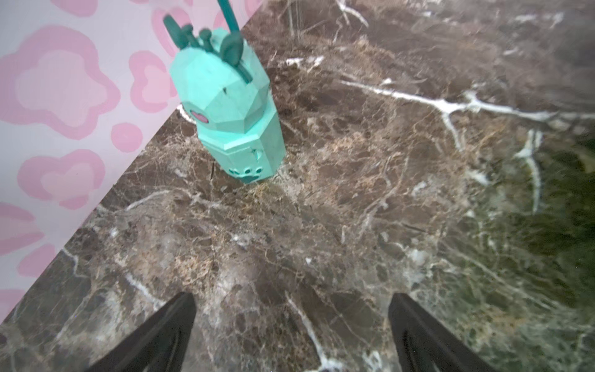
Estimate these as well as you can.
Q: Given the gripper's current pointing direction, how far ahead of the fingertips is the teal toy at (231, 106), in meters? Roughly is fine. Answer in JSON.
A: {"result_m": 0.06}
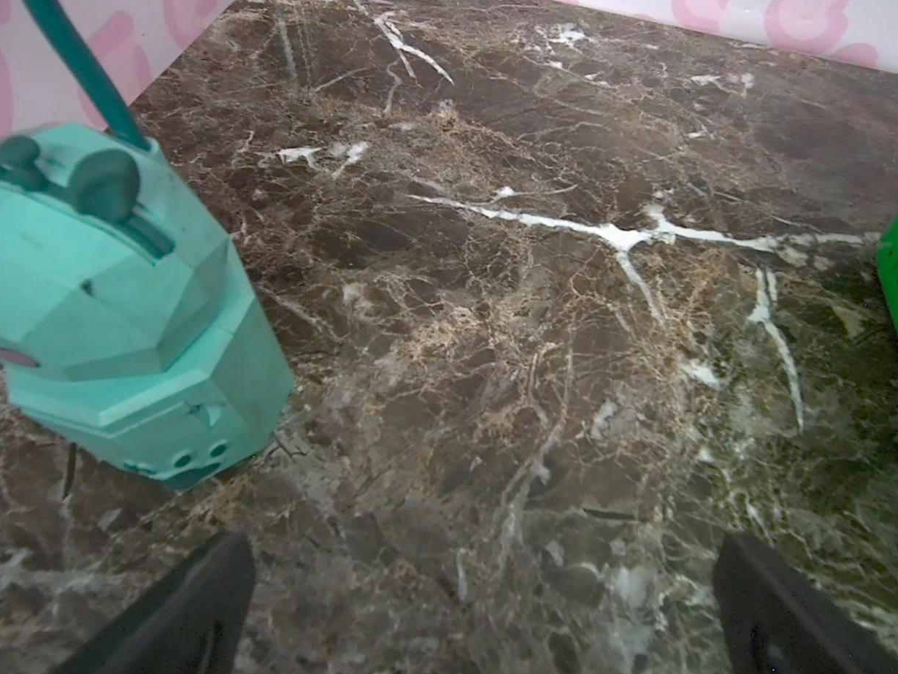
Q: Given the gripper's current pointing direction, how far ahead of the fingertips is the mint toy at (101, 298), in meters? Roughly is fine. Answer in JSON.
A: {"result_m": 0.02}
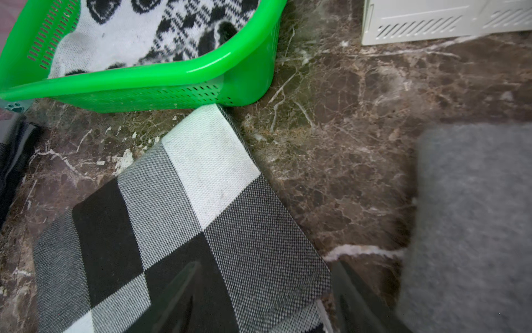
Q: Given the gripper's current pointing direction, how far ahead of the fingertips is the grey cloth at (471, 218), in meters? Roughly is fine. Answer in JSON.
A: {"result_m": 0.03}
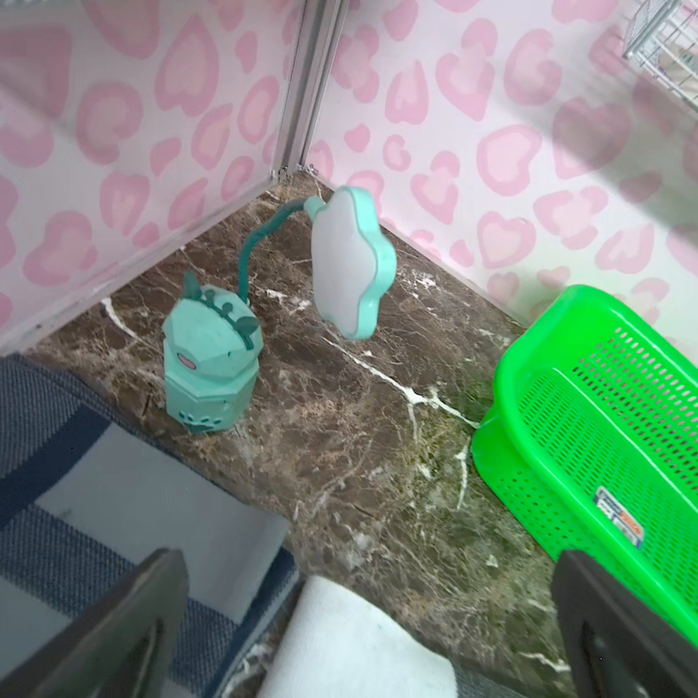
Q: Given the gripper's current pointing direction, how far ahead of the fingertips is the teal desk lamp at (205, 367), in meters? Roughly is fine. Answer in JSON.
A: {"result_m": 0.14}
